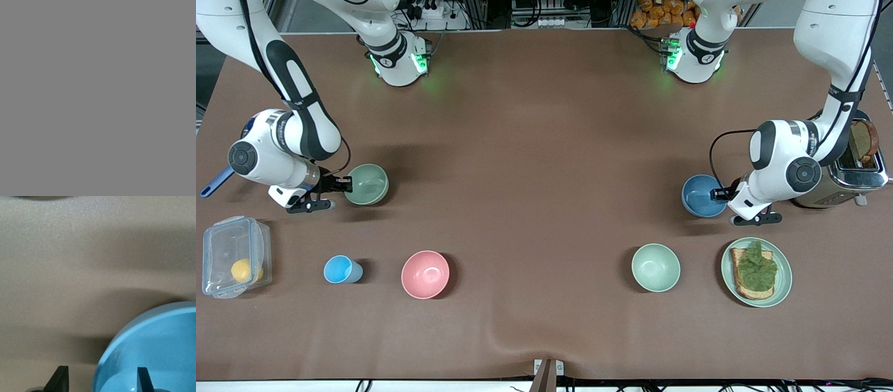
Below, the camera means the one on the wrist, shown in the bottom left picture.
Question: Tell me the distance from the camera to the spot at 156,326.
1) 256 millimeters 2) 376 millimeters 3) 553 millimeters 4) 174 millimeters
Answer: 4

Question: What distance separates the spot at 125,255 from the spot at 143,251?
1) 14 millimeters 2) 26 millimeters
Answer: 1

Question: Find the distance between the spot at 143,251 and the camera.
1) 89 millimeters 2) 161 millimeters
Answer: 2

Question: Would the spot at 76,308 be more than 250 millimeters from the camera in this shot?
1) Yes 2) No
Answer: 2

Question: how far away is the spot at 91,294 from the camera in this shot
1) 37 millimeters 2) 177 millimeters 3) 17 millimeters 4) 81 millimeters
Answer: 2

